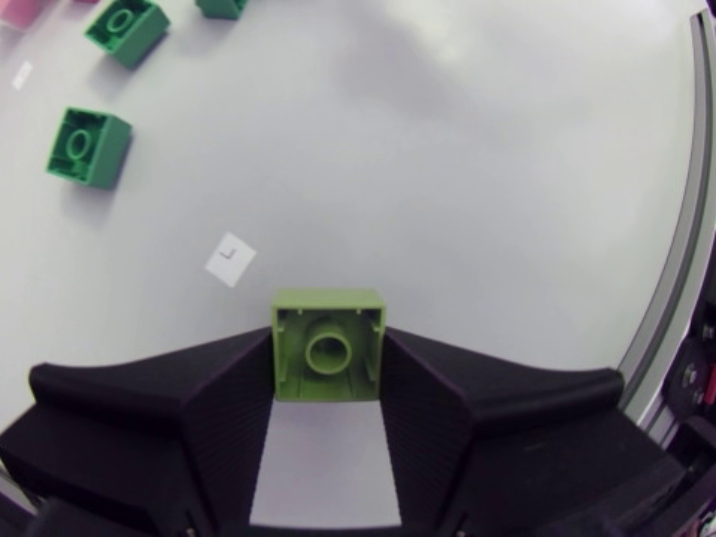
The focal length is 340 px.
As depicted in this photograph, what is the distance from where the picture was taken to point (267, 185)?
0.428 feet

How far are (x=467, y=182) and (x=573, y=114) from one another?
0.083 m

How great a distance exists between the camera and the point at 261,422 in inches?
3.23

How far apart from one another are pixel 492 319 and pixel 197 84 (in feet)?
0.564

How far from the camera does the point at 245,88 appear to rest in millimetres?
125

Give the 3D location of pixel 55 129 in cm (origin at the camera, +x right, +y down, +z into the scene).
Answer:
(-16.0, -7.2, 11.4)

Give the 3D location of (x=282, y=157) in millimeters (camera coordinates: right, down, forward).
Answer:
(-30, -45, 130)

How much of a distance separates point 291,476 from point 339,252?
0.114 meters

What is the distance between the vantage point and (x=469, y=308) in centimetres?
14.4

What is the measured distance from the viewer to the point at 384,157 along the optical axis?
0.441 ft

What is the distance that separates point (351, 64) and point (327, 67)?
0.035 ft

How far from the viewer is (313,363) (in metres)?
0.094

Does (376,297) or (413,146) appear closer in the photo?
(376,297)

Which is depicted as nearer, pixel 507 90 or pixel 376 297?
pixel 376 297

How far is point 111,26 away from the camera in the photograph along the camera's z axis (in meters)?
0.095

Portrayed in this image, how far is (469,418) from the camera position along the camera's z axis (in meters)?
0.042

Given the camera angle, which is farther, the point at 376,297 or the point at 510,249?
the point at 510,249
